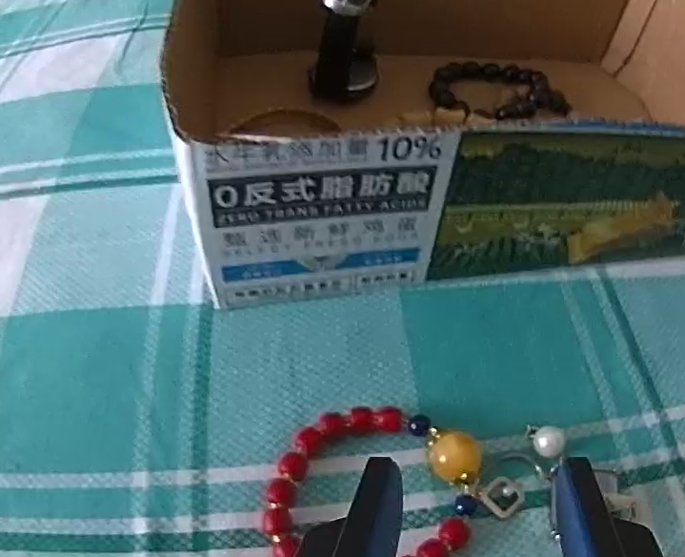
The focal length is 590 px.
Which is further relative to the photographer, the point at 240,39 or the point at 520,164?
the point at 240,39

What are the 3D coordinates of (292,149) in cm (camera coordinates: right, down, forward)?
(-1.6, -4.0, 17.9)

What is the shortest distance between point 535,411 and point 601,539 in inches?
5.09

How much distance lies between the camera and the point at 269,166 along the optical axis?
183 mm

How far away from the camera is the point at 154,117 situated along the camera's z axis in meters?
0.319

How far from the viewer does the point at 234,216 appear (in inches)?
7.81

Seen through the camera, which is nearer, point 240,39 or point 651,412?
point 651,412

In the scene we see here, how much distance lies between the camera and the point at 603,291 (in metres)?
0.246

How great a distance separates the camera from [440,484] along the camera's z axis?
7.38 inches

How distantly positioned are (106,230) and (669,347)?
260 millimetres

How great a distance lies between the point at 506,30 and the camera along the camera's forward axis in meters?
0.363

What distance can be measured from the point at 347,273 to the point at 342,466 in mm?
75

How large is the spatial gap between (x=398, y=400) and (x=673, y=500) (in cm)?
11.0

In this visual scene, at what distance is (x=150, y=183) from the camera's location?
0.925ft

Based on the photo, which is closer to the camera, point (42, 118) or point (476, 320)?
point (476, 320)

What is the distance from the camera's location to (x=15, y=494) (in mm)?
177

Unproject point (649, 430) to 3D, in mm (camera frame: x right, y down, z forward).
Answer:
(117, 59, 200)
